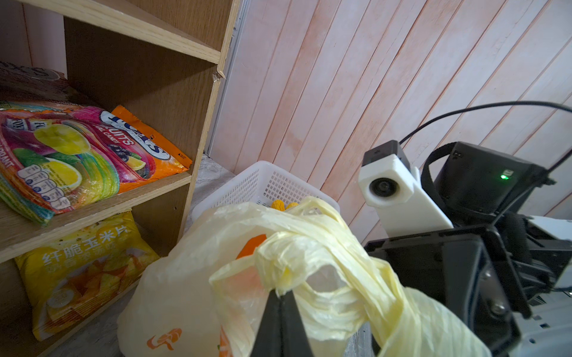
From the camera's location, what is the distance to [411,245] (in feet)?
0.54

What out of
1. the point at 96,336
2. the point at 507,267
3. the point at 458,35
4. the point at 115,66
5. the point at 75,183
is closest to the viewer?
the point at 507,267

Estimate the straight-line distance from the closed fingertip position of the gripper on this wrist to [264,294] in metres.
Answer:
0.01

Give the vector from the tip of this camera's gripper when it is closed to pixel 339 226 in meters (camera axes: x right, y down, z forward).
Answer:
(0.035, -0.028, 0.020)

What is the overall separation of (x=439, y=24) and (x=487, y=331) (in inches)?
23.75

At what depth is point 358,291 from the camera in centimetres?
10.6

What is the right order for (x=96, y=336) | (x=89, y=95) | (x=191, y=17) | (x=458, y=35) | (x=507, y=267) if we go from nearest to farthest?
(x=507, y=267)
(x=191, y=17)
(x=96, y=336)
(x=89, y=95)
(x=458, y=35)

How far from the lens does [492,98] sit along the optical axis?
0.47 m

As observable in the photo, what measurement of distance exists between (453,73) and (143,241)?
28.96 inches

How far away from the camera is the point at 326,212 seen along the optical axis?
12.3 centimetres

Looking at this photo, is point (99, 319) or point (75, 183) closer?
point (75, 183)

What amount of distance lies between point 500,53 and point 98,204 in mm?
767

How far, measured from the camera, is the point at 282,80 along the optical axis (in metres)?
0.62

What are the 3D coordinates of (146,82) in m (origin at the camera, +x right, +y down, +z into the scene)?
(-0.175, -0.125, 0.262)

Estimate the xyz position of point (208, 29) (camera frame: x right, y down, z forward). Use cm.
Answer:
(-7.5, -15.4, 21.2)

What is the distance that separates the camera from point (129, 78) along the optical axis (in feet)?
0.89

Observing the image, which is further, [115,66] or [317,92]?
[317,92]

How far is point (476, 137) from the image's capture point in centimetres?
49.9

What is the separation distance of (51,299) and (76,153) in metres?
0.17

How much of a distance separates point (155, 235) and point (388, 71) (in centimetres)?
64.1

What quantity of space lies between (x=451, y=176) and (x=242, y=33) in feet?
2.16

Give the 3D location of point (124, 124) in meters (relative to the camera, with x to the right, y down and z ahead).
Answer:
(-0.193, -0.069, 0.248)

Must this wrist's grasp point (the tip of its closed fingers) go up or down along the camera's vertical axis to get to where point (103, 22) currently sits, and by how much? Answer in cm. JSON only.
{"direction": "up", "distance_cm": 14.2}

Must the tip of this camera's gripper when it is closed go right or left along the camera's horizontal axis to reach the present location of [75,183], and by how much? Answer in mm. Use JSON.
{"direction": "left", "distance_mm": 170}

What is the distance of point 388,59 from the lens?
516mm

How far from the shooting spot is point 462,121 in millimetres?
500

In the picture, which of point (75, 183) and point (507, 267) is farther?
point (75, 183)
